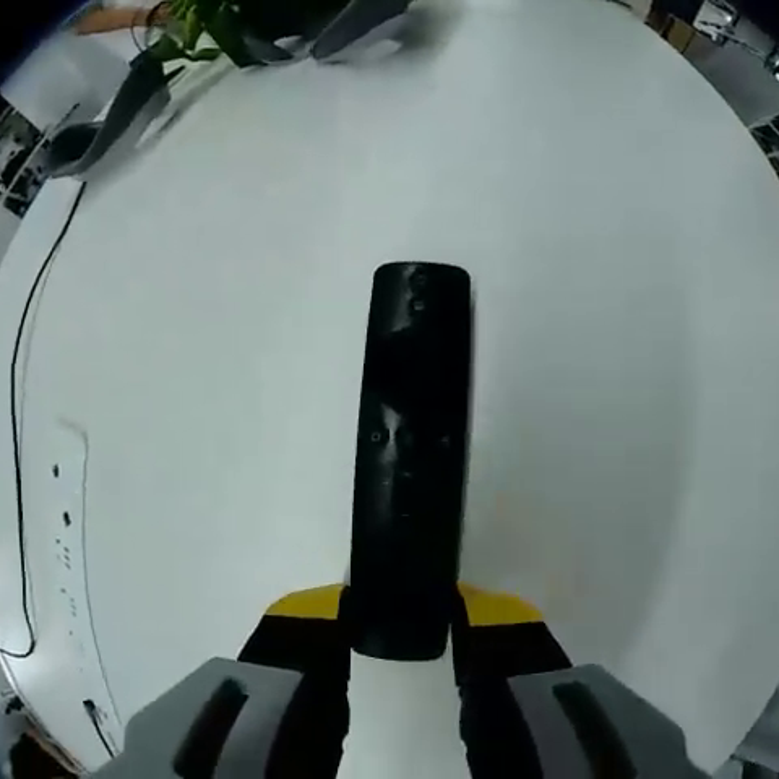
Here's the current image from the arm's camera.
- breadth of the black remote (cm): 3.6
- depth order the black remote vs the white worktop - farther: white worktop
